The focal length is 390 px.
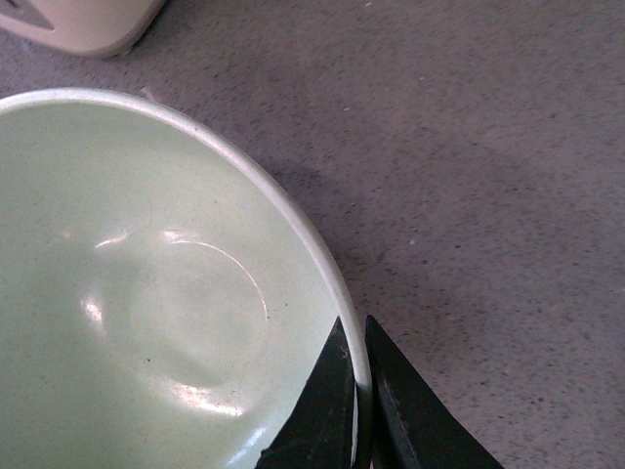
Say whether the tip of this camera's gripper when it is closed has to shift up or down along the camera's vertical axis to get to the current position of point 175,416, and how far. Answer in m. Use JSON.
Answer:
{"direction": "down", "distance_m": 0.043}

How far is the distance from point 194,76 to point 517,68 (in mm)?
251

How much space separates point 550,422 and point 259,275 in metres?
0.225

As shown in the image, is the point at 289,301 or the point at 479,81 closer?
the point at 289,301

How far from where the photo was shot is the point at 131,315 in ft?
0.473

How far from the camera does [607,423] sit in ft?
0.789

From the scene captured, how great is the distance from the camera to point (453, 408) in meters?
0.248

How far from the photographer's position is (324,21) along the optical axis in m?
0.314

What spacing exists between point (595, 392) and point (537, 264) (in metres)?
0.086

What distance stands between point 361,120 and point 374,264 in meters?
0.110

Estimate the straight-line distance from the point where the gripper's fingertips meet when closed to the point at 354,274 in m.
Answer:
0.169

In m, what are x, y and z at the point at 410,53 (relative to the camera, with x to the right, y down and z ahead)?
(0.077, -0.146, 0.303)

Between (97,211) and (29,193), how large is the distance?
19 millimetres

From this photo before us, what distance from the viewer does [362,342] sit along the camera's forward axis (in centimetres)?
8.4

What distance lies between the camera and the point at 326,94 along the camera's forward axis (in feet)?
0.983

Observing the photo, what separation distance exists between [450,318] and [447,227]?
6.2 centimetres

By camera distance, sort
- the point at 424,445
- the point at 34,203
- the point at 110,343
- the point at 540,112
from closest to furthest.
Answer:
the point at 424,445 → the point at 34,203 → the point at 110,343 → the point at 540,112

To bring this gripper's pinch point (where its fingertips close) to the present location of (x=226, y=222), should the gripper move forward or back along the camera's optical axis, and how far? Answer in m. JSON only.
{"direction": "forward", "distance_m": 0.027}

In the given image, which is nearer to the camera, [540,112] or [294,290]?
[294,290]

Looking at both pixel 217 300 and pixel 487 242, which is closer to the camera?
pixel 217 300

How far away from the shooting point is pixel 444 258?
26.8cm

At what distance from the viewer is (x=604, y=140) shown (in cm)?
27.9

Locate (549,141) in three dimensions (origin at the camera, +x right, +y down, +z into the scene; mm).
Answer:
(172, -72, 281)

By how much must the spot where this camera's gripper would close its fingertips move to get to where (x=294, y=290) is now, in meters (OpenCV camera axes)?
(-0.014, -0.006, 0.025)

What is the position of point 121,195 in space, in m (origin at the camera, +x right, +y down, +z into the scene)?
(-0.063, -0.014, 0.128)

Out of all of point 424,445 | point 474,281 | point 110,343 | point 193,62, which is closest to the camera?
point 424,445

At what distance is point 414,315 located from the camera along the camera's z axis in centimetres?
26.1
